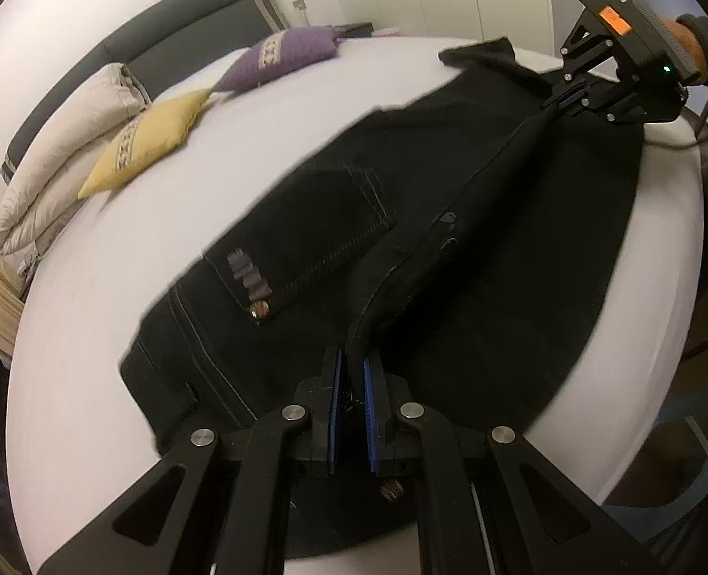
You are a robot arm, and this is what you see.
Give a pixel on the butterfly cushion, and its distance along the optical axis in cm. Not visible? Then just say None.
None

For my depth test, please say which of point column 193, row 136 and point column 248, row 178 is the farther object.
point column 193, row 136

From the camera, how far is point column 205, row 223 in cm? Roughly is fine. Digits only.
40

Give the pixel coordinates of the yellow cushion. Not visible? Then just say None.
column 145, row 137

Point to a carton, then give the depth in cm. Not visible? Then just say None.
None

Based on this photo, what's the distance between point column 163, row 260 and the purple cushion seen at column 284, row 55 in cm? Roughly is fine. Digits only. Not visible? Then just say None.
86

